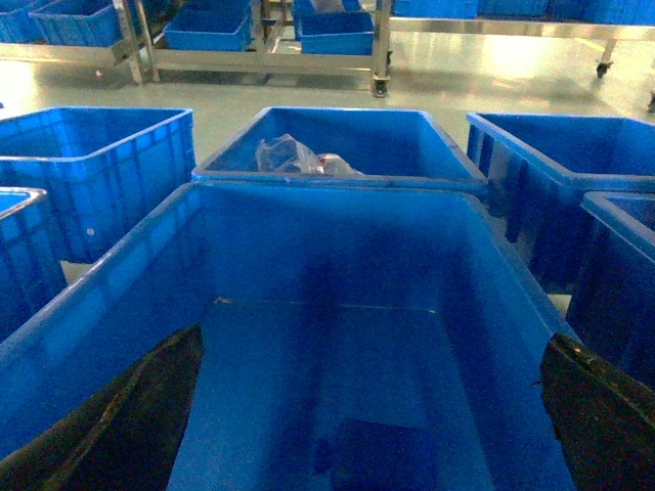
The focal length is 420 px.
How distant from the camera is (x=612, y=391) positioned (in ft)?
0.252

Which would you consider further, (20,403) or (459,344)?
(459,344)

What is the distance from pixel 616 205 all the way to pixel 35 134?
40.48 inches

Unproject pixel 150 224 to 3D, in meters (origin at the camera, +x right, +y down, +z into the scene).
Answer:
(-0.166, -0.027, 0.367)

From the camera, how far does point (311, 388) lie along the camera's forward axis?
413mm

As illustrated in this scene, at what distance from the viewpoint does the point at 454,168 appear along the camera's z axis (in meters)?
0.579

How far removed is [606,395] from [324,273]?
432 millimetres

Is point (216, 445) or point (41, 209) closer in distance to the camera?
point (216, 445)

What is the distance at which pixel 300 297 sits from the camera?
0.520 m

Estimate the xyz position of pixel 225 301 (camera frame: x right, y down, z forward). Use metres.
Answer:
(-0.142, 0.060, 0.523)

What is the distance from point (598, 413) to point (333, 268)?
1.396 ft

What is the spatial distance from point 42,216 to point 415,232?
401 millimetres

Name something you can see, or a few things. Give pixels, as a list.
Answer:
- crumpled clear bag (292, 157)
- empty bin (328, 191)

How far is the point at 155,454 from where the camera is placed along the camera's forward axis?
81mm

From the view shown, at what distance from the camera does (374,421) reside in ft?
1.234

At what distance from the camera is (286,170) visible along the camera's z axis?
664 mm

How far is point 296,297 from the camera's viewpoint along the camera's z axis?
1.708 feet

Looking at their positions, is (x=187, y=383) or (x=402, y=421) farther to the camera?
(x=402, y=421)
